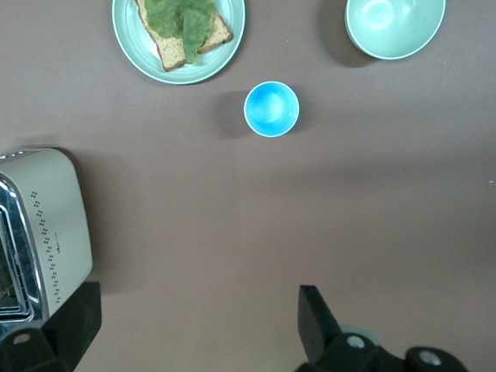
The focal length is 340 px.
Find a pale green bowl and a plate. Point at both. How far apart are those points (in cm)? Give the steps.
Pale green bowl: pixel (396, 1), depth ≈ 49.9 cm
Plate: pixel (136, 42), depth ≈ 51.8 cm
Offset in the image plane ≈ 39.8 cm
Depth offset = 51.8 - 49.9 = 1.9 cm
Total distance = √(offset in the image plane² + depth offset²) = √(39.8² + 1.9²) = 39.8 cm
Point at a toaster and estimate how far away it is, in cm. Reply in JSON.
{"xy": [13, 203], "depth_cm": 41.3}
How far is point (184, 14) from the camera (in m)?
0.483
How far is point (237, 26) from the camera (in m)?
0.509
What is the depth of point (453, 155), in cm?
56.4
